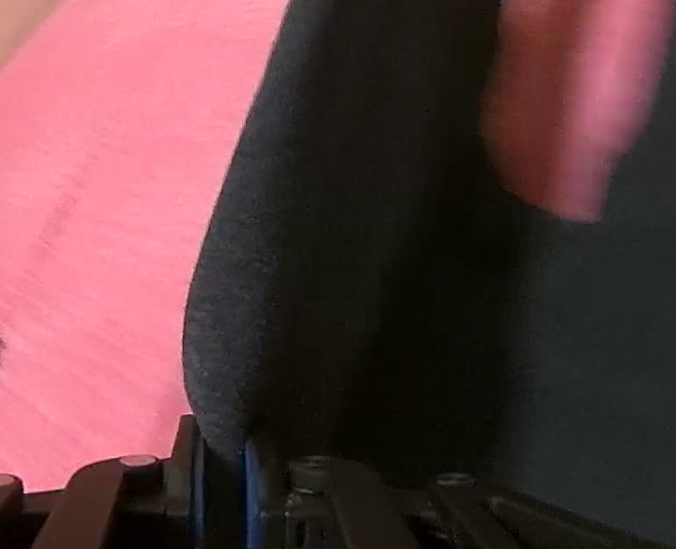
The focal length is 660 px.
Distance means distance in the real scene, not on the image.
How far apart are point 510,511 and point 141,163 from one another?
49.2cm

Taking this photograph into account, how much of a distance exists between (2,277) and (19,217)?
3.17 inches

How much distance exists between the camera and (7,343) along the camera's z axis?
482 millimetres

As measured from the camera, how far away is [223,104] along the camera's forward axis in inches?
19.92

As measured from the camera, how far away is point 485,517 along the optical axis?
0.275 feet

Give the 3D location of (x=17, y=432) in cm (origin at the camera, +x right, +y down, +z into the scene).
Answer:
(-22.2, 11.3, 41.0)

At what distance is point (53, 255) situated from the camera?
521 mm

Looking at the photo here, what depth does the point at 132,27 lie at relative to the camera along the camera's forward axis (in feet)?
2.47

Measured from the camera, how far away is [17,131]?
2.541 ft

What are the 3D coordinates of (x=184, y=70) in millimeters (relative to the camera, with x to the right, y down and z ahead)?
(-141, -193, 584)

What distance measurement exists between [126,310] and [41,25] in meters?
0.93

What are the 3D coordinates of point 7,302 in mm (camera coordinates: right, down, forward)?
(-288, 25, 520)

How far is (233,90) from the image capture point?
511 mm

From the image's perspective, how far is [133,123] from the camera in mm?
579

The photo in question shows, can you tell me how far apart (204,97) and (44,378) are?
26.6 cm

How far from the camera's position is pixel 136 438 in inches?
13.68
